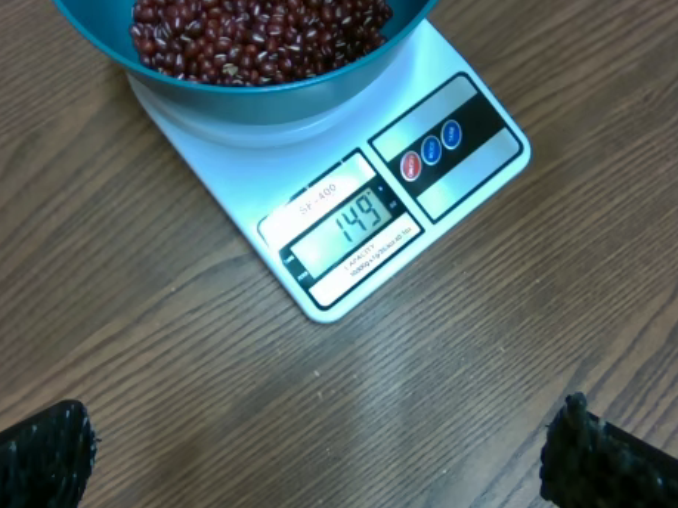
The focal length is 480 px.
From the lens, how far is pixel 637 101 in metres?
0.29

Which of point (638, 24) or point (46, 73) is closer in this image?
point (46, 73)

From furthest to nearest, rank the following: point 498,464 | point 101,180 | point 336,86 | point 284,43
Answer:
point 101,180 → point 498,464 → point 284,43 → point 336,86

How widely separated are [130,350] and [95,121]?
0.13 m

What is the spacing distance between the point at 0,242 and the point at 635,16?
39.5 centimetres

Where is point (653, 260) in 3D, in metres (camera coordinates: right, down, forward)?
(0.174, 0.004, 0.267)

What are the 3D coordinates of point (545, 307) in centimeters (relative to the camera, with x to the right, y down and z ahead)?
(11.1, 2.9, 25.9)

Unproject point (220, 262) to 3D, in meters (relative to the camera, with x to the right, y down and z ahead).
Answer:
(-0.063, 0.004, 0.256)

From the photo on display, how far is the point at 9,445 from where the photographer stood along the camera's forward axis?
0.07 metres

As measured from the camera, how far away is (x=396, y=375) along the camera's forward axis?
0.25 metres

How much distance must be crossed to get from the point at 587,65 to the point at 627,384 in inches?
7.32

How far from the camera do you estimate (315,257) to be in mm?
241

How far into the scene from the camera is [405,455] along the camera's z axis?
23.9cm

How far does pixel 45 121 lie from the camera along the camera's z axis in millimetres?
269

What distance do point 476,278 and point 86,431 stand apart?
0.21 metres

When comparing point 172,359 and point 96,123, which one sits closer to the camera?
point 172,359

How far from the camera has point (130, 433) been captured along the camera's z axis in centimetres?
23.6

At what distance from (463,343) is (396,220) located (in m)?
0.07

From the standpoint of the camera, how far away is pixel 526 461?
0.792ft

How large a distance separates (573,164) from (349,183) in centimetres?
13.3

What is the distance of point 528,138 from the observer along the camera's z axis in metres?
0.28

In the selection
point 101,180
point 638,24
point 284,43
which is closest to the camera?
point 284,43

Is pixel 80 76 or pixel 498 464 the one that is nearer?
pixel 498 464
